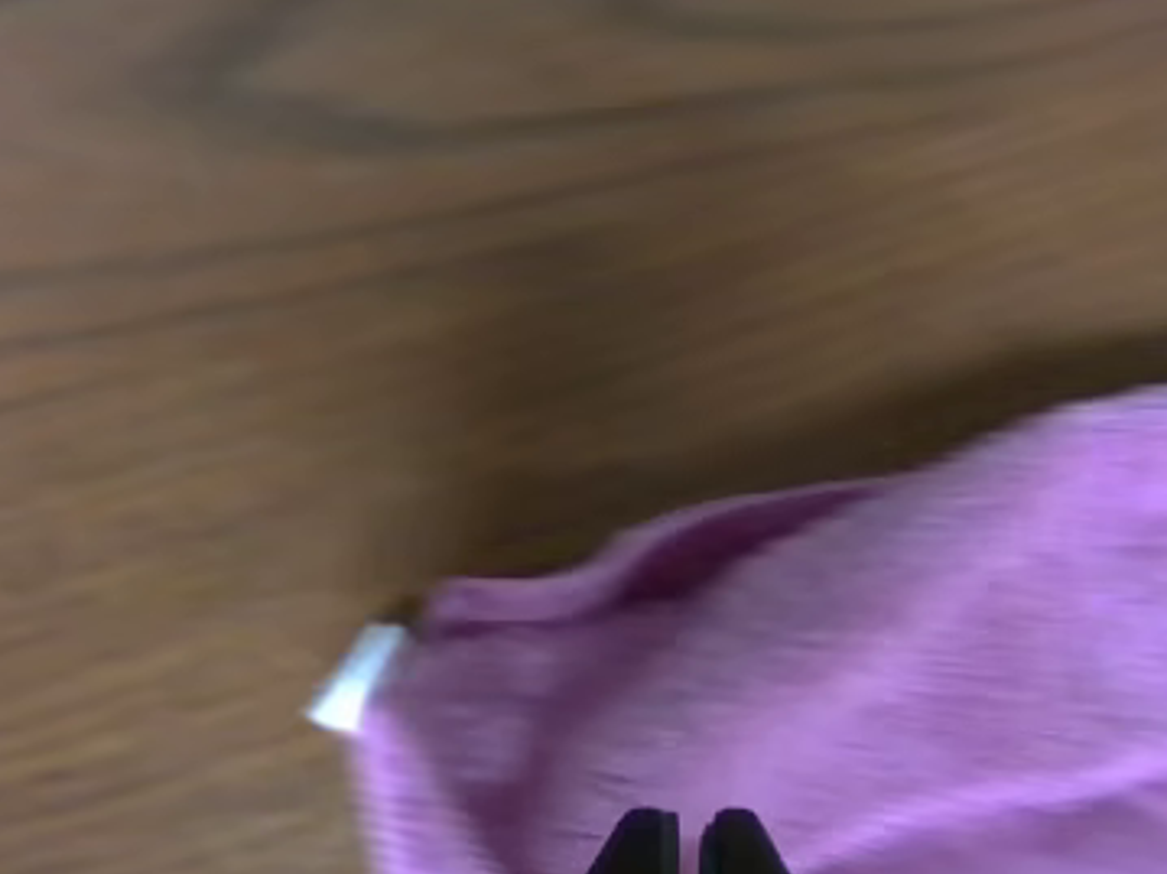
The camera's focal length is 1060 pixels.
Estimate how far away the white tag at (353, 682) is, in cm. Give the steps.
Actual size ~ 2.2 cm
Opposite edges: (327, 730), (386, 625)
Apparent size = sqrt((386 - 327)**2 + (730 - 625)**2) = 120 px
Distance = focal length * actual size / apparent size = 1060 * 2.2 / 120 = 19.4 cm
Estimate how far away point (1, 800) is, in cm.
19.4
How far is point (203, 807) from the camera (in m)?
0.197
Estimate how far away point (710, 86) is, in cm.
23.3
